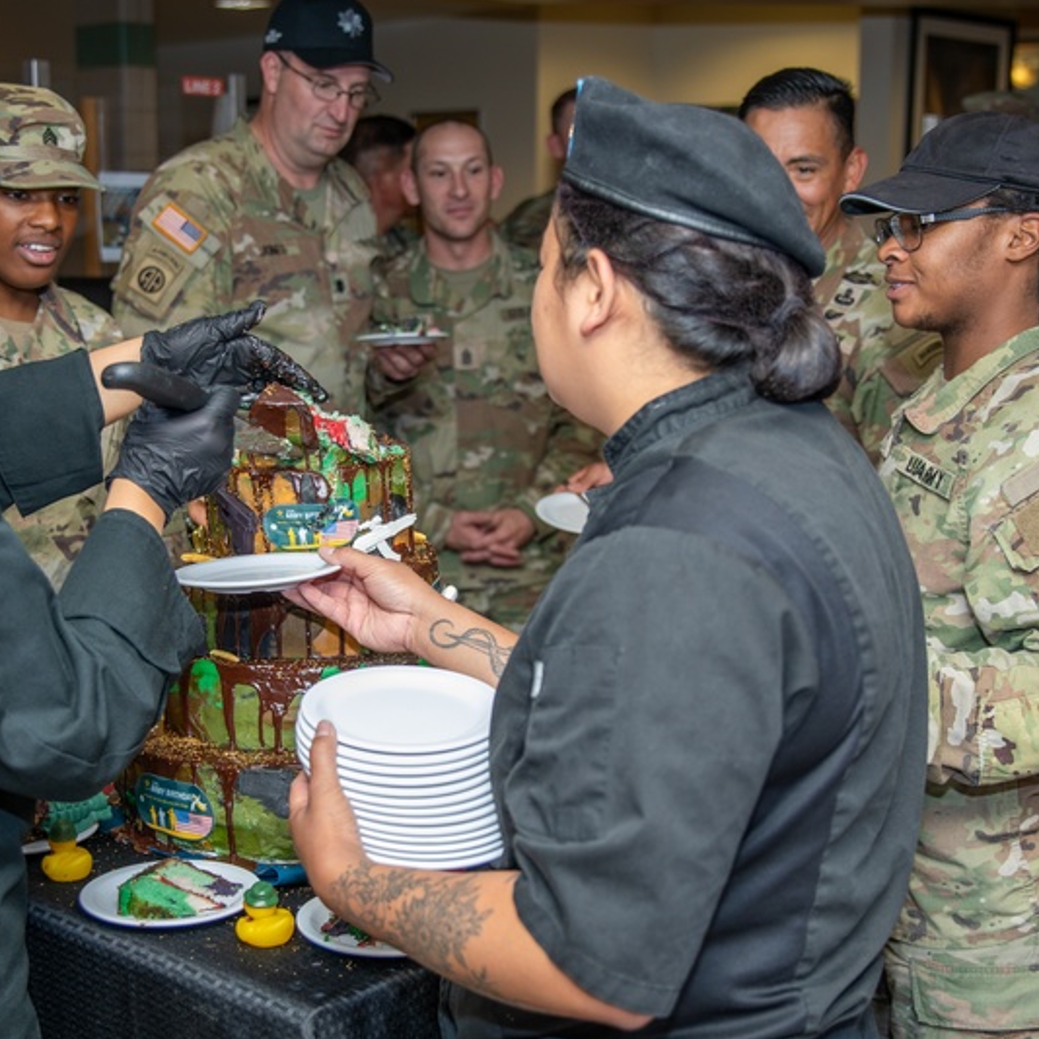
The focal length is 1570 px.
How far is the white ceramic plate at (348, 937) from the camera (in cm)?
186.1
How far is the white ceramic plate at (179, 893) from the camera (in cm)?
200.2
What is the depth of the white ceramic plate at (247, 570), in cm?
196.6
